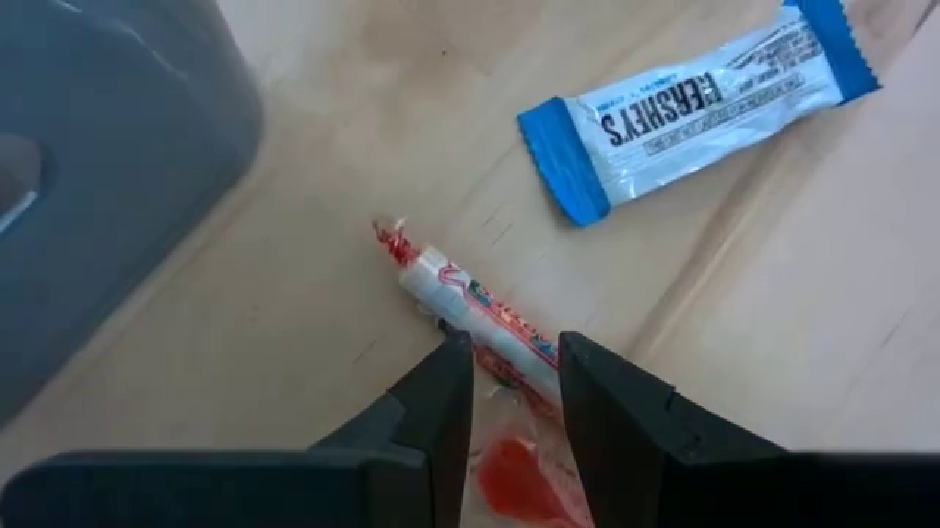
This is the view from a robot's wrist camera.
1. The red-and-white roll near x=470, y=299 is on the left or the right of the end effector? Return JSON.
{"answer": "left"}
